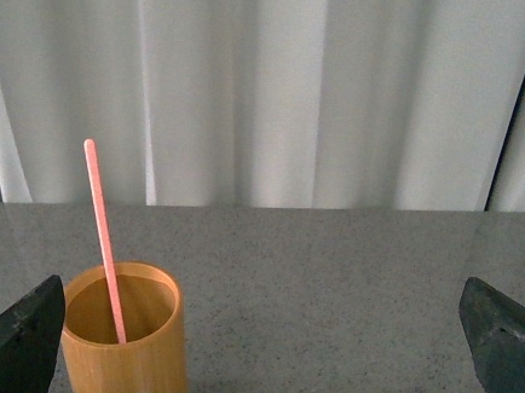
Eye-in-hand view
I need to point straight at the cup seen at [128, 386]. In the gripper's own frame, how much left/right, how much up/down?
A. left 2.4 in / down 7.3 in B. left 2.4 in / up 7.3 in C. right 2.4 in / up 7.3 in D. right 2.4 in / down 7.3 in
A
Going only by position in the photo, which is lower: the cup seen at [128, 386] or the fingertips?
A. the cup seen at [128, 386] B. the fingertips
A
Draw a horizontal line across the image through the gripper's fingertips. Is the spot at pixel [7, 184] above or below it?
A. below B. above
B
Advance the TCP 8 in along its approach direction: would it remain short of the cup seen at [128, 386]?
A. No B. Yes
A
